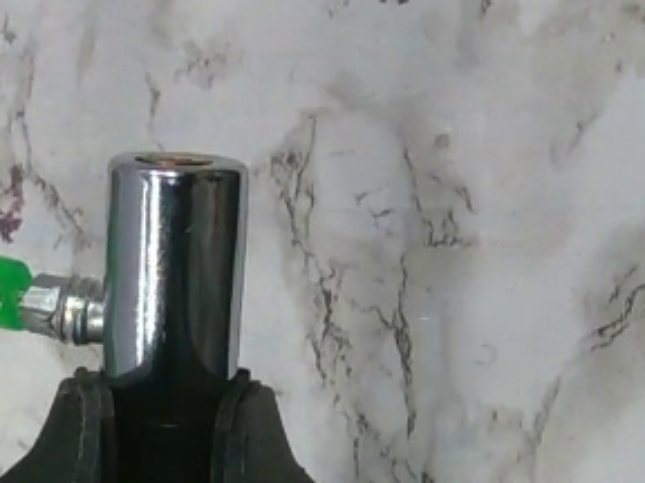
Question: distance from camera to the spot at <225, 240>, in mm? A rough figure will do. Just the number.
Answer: 128

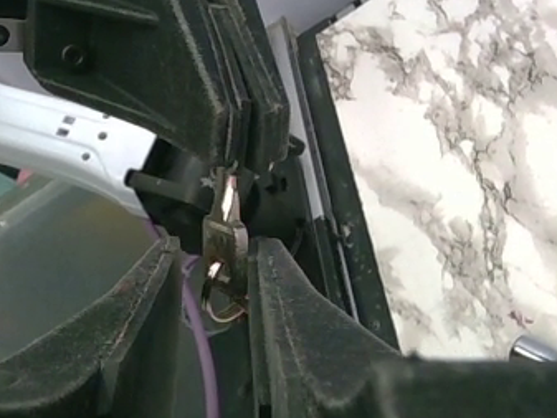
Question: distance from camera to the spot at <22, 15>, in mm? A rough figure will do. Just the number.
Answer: 174

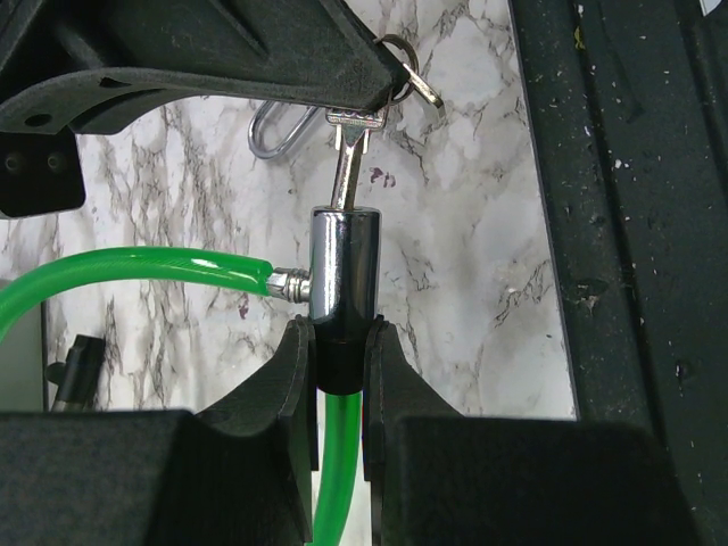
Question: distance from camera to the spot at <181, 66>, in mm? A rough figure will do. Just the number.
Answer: 129

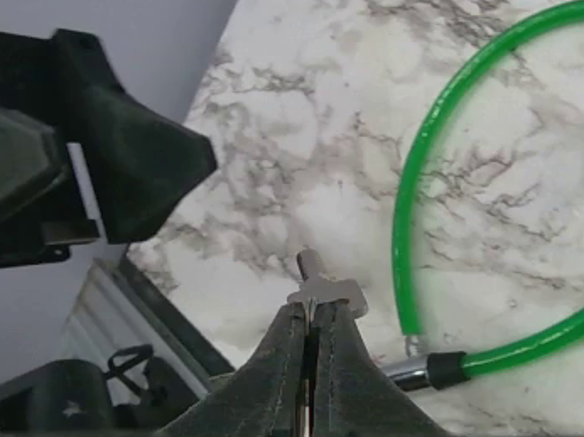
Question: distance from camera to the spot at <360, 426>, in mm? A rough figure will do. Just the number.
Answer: 79

